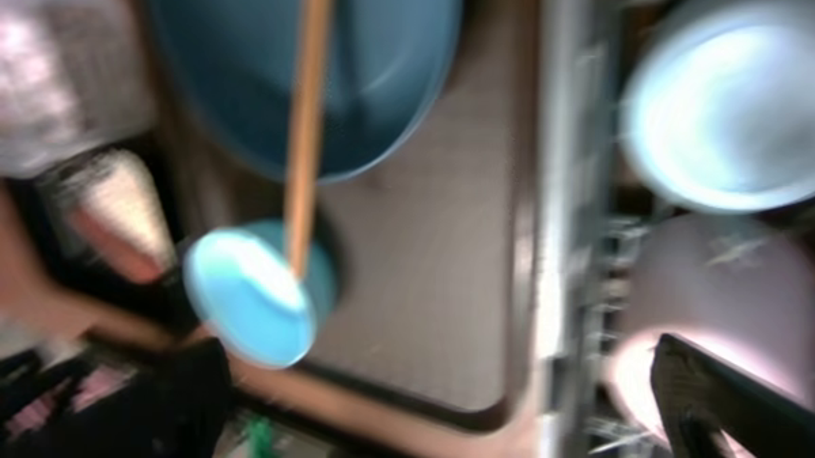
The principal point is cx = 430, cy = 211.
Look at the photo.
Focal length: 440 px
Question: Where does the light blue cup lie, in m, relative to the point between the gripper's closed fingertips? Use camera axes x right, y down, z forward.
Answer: (-0.148, 0.053, 0.296)

